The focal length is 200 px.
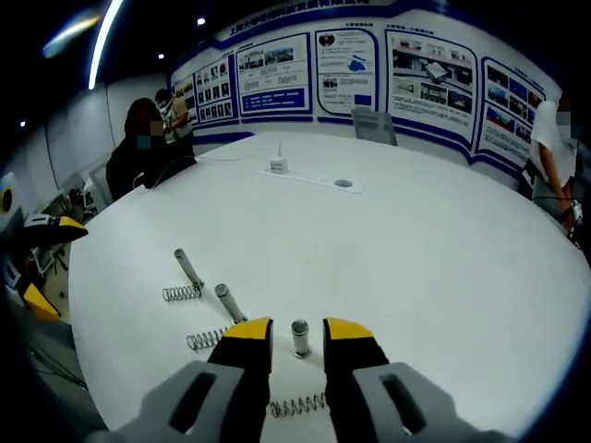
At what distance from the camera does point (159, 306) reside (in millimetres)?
179

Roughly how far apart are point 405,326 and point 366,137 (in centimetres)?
127.7

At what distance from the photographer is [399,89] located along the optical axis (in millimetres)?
1347

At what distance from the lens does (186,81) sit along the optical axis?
2491mm

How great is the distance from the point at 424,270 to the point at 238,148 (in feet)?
2.694

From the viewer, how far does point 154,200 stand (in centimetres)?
42.1

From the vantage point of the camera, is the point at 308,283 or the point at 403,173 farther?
the point at 403,173

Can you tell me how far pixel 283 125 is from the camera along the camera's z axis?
7.509ft

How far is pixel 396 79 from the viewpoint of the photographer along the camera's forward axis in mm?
1291

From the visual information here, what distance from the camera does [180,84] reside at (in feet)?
8.524

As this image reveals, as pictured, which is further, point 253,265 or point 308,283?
point 253,265

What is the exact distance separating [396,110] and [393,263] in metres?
1.960

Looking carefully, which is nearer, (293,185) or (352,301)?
(352,301)

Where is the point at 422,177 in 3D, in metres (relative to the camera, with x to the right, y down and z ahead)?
(0.364, -0.149, 0.475)

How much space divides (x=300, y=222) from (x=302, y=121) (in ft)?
7.333

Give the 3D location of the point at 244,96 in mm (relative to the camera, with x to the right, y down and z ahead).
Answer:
(-789, -1899, 2249)

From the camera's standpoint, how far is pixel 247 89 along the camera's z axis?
2.157 metres
